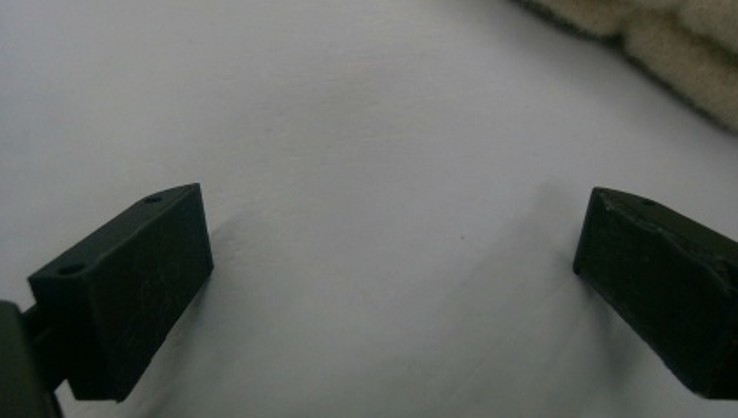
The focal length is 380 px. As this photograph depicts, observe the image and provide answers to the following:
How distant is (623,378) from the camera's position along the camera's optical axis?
88mm

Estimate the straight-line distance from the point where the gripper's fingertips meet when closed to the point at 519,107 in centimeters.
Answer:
5.2

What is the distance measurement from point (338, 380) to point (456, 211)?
0.053m

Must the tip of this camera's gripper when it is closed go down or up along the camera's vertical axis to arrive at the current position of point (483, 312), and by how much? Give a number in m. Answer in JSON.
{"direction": "down", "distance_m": 0.024}

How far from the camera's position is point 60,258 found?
57mm

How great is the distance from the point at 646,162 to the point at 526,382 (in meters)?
0.076

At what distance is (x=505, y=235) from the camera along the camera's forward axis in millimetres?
102

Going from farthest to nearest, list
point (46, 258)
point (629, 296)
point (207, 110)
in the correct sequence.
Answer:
point (207, 110) → point (46, 258) → point (629, 296)

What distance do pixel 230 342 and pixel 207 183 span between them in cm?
4.4

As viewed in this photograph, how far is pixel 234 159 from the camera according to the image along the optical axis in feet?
0.360

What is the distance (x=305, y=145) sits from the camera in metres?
0.112

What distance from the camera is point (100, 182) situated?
10.6 centimetres

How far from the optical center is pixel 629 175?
0.111 meters

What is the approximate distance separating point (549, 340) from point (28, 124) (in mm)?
158

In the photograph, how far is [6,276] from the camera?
0.094 metres

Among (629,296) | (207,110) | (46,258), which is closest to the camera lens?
(629,296)

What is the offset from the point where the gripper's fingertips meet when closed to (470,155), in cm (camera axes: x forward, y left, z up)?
(0.0, -2.0, 1.8)

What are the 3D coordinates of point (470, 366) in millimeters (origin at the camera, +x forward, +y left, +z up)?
(88, -24, -37)

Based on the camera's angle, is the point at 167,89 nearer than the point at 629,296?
No

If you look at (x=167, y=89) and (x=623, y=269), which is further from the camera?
(x=167, y=89)

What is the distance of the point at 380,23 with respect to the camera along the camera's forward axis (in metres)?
0.133

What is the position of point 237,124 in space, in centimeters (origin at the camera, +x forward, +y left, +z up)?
(11.5, 4.0, 2.6)

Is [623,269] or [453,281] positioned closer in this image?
[623,269]

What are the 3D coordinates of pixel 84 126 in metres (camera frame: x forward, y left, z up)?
(0.113, 0.086, 0.025)

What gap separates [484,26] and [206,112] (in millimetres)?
99

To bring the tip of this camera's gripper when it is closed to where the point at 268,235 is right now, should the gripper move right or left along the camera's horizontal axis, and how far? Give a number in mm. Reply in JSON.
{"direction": "left", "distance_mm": 36}

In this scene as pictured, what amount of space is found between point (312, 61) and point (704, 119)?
127mm
